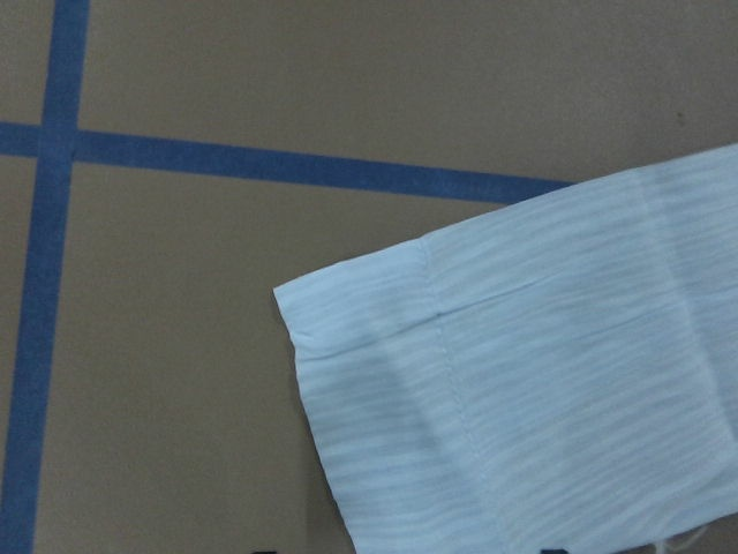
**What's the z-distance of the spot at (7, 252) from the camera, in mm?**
155

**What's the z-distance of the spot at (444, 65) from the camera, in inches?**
7.0

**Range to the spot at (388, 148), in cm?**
17.3

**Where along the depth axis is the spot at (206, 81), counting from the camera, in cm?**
16.6

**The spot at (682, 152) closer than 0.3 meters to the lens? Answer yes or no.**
Yes

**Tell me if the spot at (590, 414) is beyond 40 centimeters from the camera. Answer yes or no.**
No

